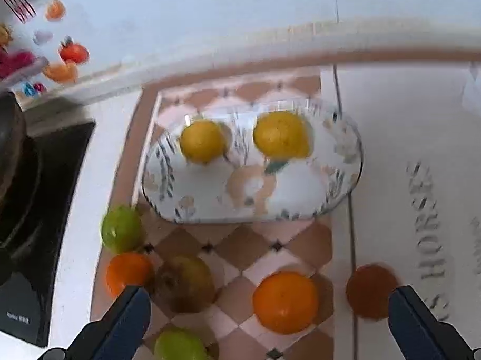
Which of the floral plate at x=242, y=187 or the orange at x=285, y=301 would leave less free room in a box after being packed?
the floral plate
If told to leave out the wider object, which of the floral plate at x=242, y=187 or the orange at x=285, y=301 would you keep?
the orange
